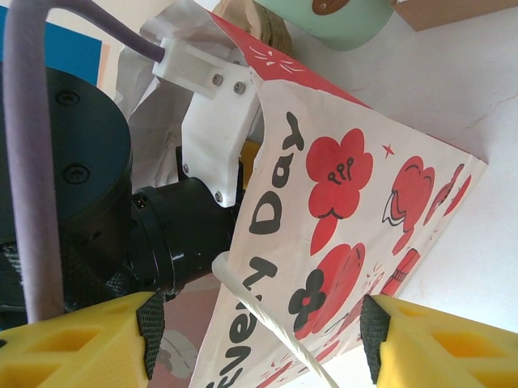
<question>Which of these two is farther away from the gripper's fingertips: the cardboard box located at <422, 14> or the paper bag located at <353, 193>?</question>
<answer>the cardboard box</answer>
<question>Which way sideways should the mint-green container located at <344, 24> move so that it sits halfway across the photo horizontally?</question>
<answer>left</answer>
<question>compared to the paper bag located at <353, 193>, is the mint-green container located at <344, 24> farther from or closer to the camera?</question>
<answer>farther</answer>
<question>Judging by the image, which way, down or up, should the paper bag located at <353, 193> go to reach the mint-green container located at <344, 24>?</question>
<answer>up</answer>
